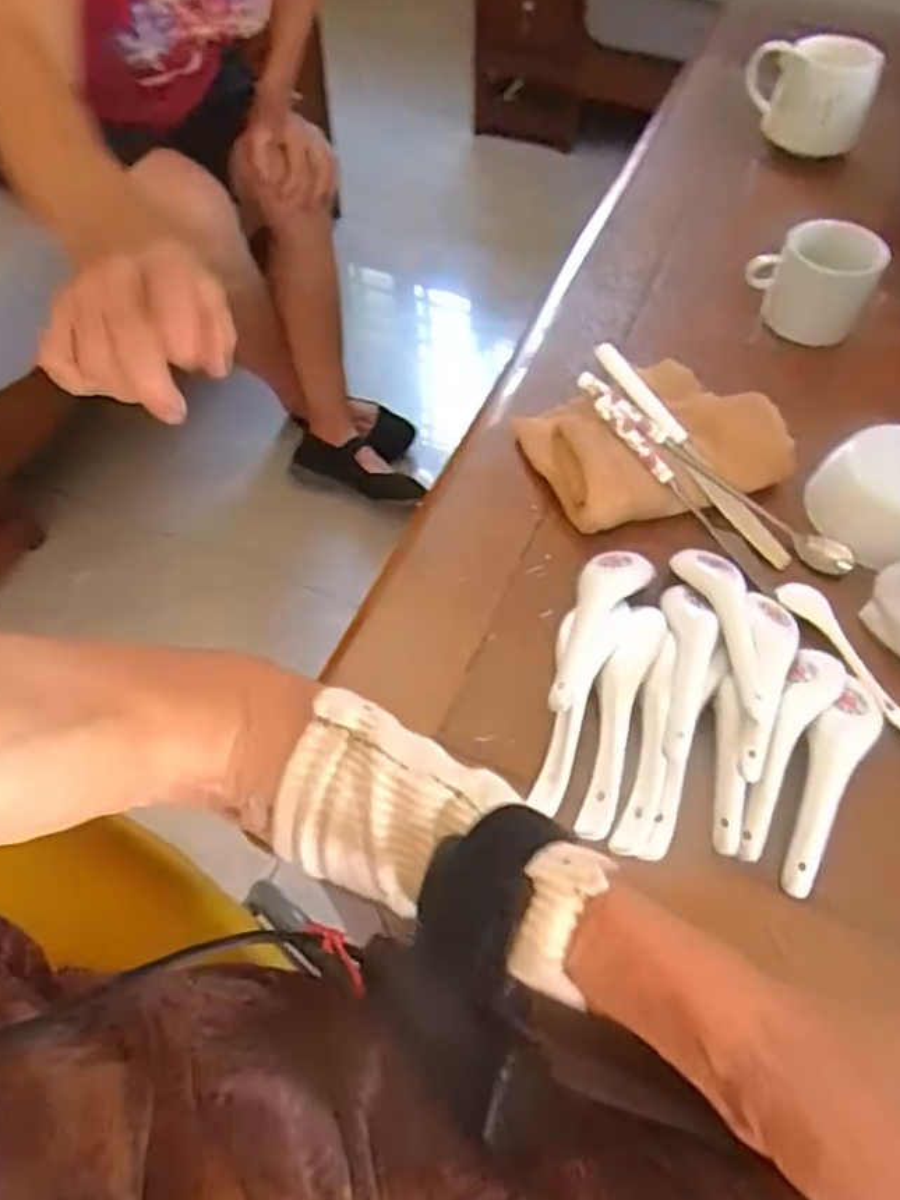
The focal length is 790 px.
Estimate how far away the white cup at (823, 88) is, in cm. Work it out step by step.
Edges: (744, 77), (881, 77)
Real size ≈ 13.6 cm
Size in pixels = 881 - 744 = 137 px
Distance = focal length * real size / size in pixels = 790 * 13.6 / 137 = 78.4 cm
